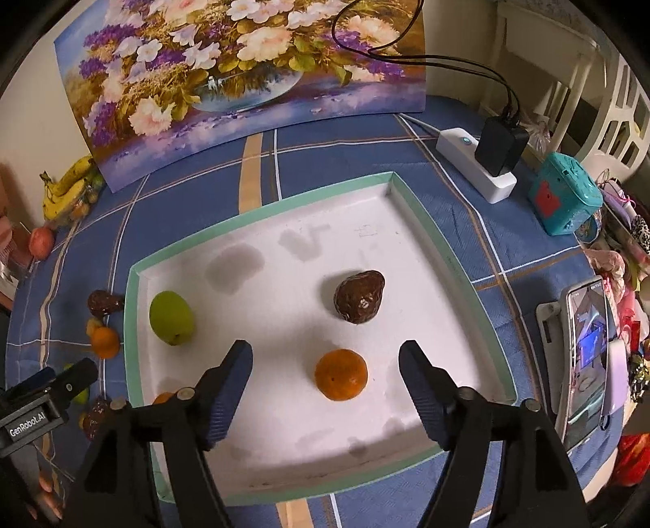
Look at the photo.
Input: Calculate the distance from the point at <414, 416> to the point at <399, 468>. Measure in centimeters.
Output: Around 4.4 centimeters
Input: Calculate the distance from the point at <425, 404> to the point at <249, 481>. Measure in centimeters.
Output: Around 15.6 centimeters
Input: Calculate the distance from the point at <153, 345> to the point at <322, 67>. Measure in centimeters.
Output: Around 39.4 centimeters
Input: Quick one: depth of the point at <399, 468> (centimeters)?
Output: Around 11.6 centimeters
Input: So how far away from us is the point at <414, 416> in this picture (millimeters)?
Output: Around 151 millimeters
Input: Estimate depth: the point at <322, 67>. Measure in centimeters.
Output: Around 25.3 centimeters
